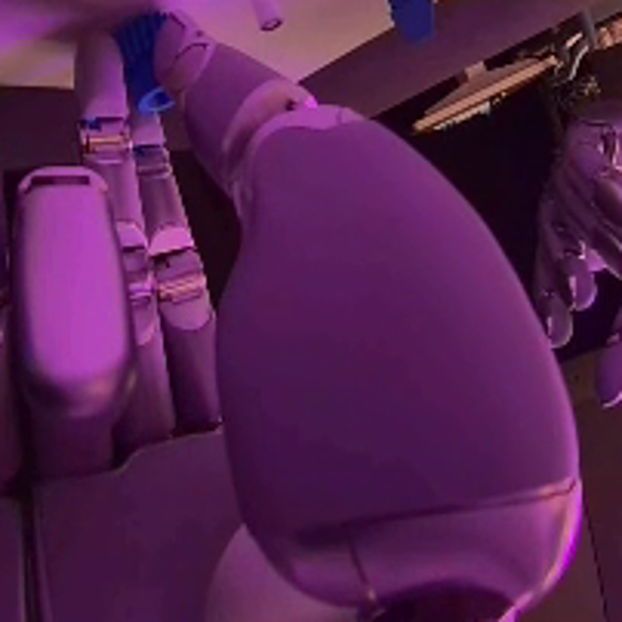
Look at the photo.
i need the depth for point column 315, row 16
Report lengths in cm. Its depth is about 16.8 centimeters.
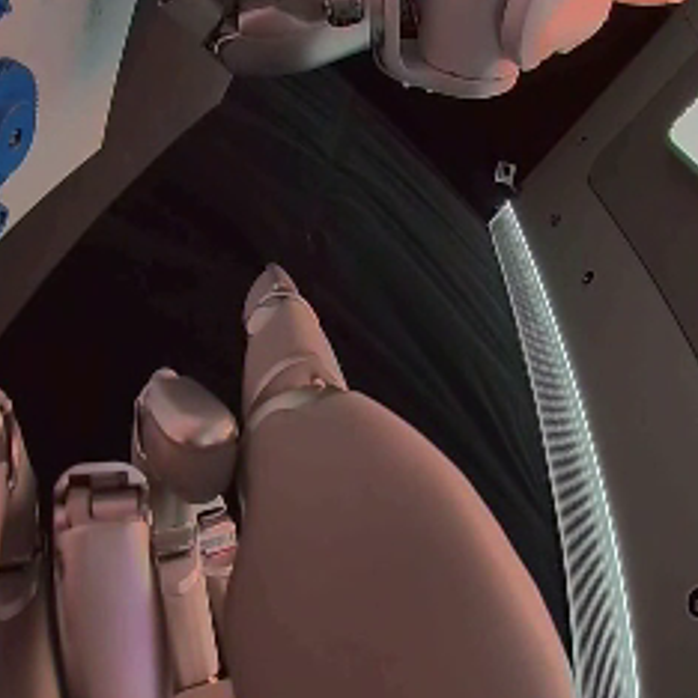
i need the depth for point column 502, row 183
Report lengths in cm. Its depth is about 290.4 centimeters.
